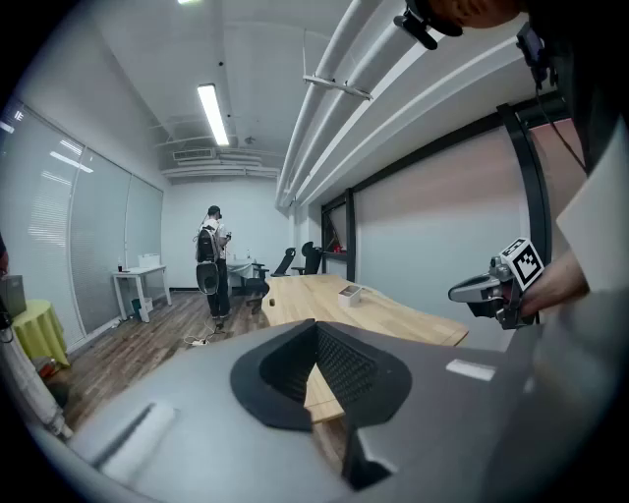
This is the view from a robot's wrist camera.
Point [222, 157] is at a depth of 2545 mm.
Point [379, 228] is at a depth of 1440 mm.
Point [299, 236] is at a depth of 3189 mm.
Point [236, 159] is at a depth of 2676 mm.
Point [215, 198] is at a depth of 2909 mm.
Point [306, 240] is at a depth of 2798 mm.
